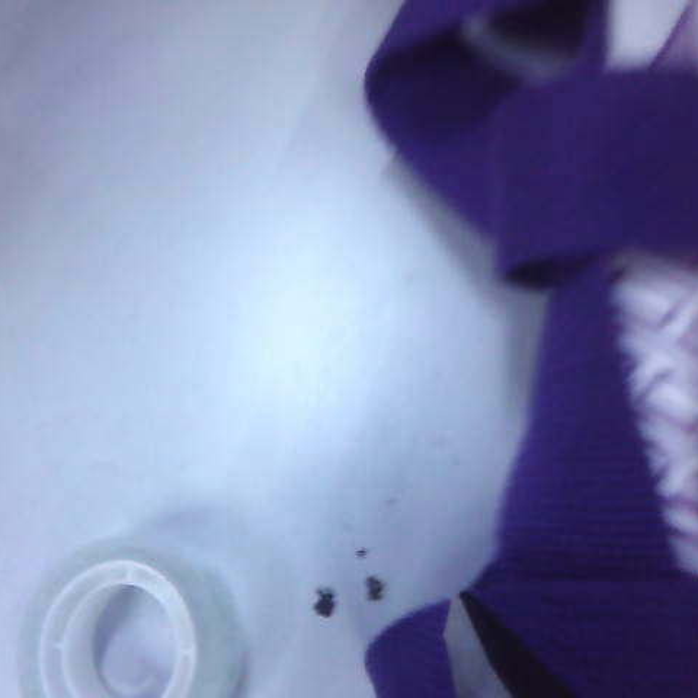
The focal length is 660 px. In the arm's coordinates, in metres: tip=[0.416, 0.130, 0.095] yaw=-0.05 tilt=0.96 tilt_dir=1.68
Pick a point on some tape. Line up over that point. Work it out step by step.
Tape: pixel (133, 620)
Where the gripper would land: (283, 612)
Error right in the image ≈ -0.038 m
Error up in the image ≈ -0.003 m
Image right, in the arm's axes = (cos(yaw), sin(yaw)) = (cos(-0.05), sin(-0.05)) = (0.999, -0.050)
Image up, in the arm's axes = (-sin(yaw), cos(yaw)) = (0.050, 0.999)
Move = error right · image right + error up · image up = -0.038 · (0.999, -0.050) + (-0.003) · (0.050, 0.999) = (-0.038, -0.001) m
New position = tip + move = (0.416, 0.130) + (-0.038, -0.001) = (0.378, 0.129) m
Length of the move = √((-0.038)² + (-0.001)²) = 0.038 m
Lined up to begin with (within 0.02 m)? 0.038 ≥ 0.02, so no
